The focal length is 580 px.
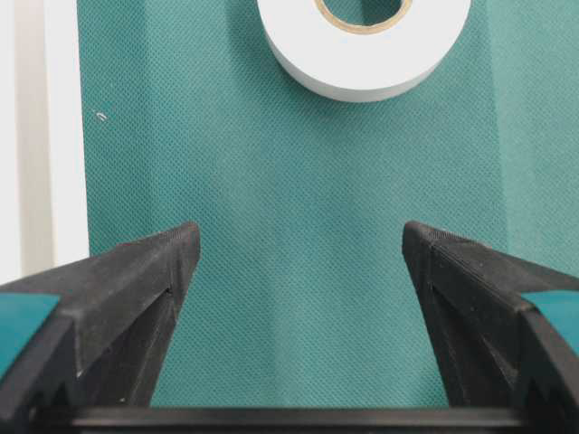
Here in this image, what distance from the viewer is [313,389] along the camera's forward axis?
0.21 meters

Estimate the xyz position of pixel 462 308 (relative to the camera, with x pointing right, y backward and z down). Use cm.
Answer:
(3.8, -12.1, 2.0)

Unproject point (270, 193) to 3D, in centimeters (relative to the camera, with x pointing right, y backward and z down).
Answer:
(-0.4, -21.8, -0.7)

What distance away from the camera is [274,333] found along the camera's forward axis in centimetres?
21.4

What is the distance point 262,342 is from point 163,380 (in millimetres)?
40

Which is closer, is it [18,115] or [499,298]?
[499,298]

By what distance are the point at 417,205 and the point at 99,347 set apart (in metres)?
0.14

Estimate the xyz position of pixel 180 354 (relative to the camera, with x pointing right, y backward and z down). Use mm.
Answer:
(-37, -215, 53)

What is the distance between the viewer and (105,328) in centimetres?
10.5

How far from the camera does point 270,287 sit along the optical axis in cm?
21.5

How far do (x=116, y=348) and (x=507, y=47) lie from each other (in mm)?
178

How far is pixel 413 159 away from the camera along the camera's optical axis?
217 mm

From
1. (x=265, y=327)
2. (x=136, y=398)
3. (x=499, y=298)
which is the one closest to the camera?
(x=499, y=298)

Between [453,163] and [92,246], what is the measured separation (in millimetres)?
140

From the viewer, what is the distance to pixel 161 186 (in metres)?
0.22

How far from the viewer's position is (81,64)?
0.22m

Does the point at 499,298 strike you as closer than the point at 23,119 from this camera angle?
Yes

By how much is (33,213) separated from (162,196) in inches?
1.91

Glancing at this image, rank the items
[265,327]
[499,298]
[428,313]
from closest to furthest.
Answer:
[499,298], [428,313], [265,327]

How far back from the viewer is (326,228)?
8.51 inches

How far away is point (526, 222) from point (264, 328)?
105 mm

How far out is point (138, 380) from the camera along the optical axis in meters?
0.13

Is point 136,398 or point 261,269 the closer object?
point 136,398
